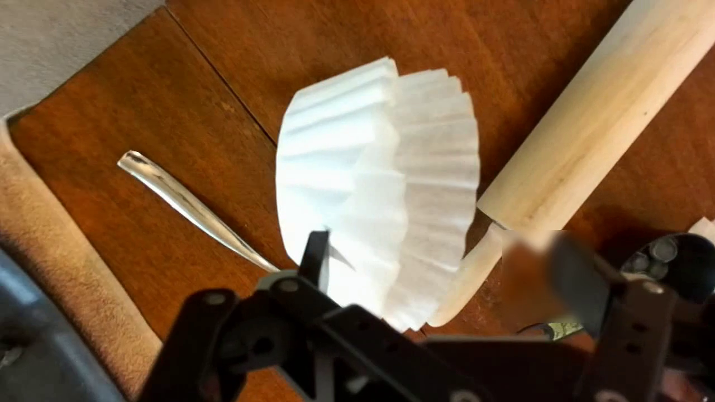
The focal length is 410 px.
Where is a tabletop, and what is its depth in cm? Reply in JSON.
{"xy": [184, 95], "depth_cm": 27.8}
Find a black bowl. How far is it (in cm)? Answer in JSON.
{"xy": [684, 270], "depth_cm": 33.6}
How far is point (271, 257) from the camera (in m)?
0.316
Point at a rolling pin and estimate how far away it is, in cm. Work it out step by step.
Position in the image: (592, 128)
Edges: (533, 130), (598, 183)
Apparent size = sqrt((598 - 533)^2 + (183 - 130)^2) = 84 px
True size ≈ 5.5 cm
Depth = focal length * true size / apparent size = 410 * 5.5 / 84 = 26.8 cm
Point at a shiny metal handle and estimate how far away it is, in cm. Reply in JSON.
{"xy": [195, 214], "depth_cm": 29.5}
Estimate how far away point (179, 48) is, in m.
0.270
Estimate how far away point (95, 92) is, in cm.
27.1
